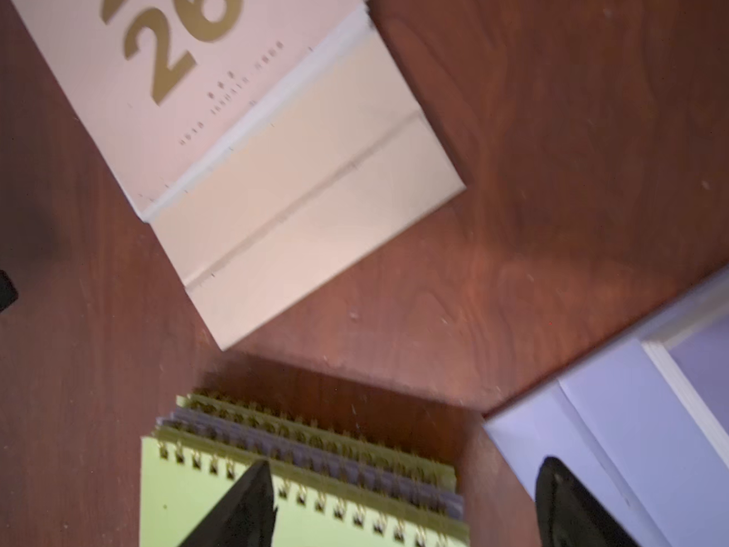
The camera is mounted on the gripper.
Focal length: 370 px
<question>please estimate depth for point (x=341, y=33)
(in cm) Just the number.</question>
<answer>16.7</answer>
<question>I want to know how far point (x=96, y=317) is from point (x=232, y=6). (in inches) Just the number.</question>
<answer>6.9</answer>
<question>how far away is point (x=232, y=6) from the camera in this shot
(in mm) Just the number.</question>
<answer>182</answer>
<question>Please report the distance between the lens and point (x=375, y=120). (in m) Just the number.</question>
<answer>0.168</answer>
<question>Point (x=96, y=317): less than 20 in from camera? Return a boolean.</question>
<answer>true</answer>
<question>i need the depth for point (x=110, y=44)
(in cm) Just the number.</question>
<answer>20.4</answer>
